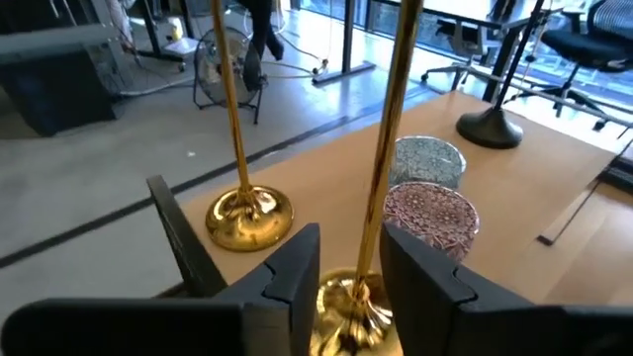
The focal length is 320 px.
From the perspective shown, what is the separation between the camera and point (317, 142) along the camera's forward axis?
2.13 meters

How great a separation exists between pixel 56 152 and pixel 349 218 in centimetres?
240.0

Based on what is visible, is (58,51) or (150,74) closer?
(58,51)

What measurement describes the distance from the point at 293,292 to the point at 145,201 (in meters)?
1.85

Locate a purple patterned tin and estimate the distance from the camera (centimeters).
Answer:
[430,212], 20.8 centimeters

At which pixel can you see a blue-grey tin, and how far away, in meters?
[427,159], 0.252 meters

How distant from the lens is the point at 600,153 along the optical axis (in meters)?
0.34

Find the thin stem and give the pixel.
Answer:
(375, 212)

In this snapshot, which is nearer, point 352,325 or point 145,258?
point 352,325

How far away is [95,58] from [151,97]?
45.1 cm

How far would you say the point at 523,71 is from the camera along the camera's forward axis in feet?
8.40

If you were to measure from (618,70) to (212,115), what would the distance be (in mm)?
2783

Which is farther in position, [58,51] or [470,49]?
[470,49]

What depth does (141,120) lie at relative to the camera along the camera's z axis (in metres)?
2.29

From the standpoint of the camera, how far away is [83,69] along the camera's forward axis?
6.630 feet

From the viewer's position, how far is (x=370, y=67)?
3.17 m

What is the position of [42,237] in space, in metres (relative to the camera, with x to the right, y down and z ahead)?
(-1.288, 0.263, 1.470)

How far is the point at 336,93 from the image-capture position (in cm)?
271.7

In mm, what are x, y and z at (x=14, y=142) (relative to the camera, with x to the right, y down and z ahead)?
(-1959, -246, 2035)

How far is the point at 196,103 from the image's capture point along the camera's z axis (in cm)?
247.0
